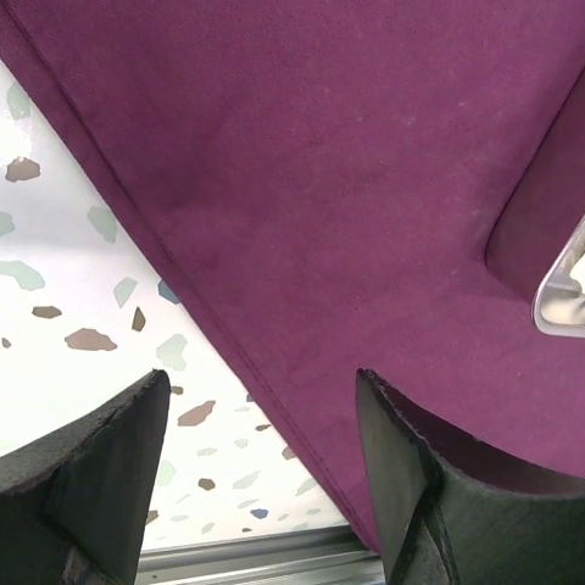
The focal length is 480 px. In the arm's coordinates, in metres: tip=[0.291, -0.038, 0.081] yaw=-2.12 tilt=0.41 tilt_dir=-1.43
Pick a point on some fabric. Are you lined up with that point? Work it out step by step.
Fabric: pixel (312, 163)
Spot straight below the gripper: (215, 266)
Error right in the picture: about 0.042 m
Error up in the picture: about 0.040 m
Picture right, in the arm's axes = (cos(yaw), sin(yaw)) = (cos(-2.12), sin(-2.12)) = (-0.522, -0.853)
Picture up, in the arm's axes = (-sin(yaw), cos(yaw)) = (0.853, -0.522)
Move = error right * picture right + error up * picture up = 0.042 * (-0.522, -0.853) + 0.040 * (0.853, -0.522) = (0.012, -0.057) m
New position = tip + move = (0.291, -0.038) + (0.012, -0.057) = (0.303, -0.095) m
Distance to move = sqrt(0.012^2 + (-0.057)^2) = 0.058 m
Lined up (within 0.02 m)? 0.058 >= 0.02, so no
